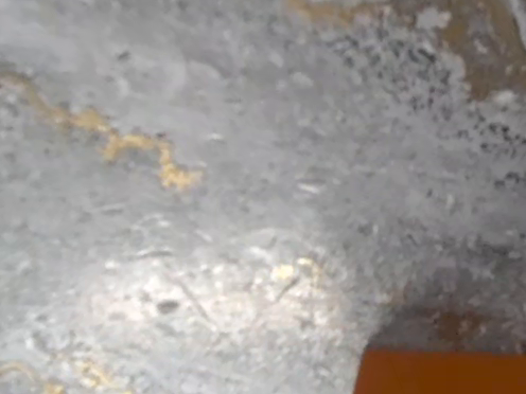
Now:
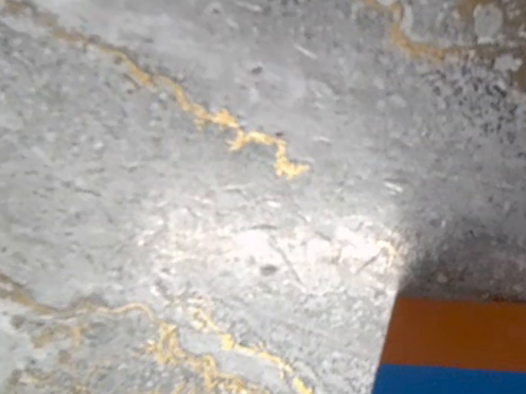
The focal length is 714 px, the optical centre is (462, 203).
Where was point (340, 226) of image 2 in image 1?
[249, 244]
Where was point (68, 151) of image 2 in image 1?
out of view
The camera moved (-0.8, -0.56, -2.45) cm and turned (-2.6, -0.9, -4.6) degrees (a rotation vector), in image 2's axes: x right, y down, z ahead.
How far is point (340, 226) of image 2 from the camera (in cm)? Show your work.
In image 1: (249, 244)
Lens distortion: small
With the camera's turn undone = (249, 244) rotated by (2.6, 0.9, 4.6) degrees = (260, 195)
Shift in x = 260 - 340 = -80 px
Pixels from centre = 260 - 462 = -202 px
Depth = (focal length * move right - pixels from centre * move ahead) / shift = (714 * (-0.8) - (-202) * (-2.45)) / (-80) = (-571.2 - 494.9) / (-80) = -1066.1 / (-80) = 13.3 cm
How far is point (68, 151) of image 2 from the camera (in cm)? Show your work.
In image 1: out of view, so can't triangulate
Estimated depth ~ 13.0 cm
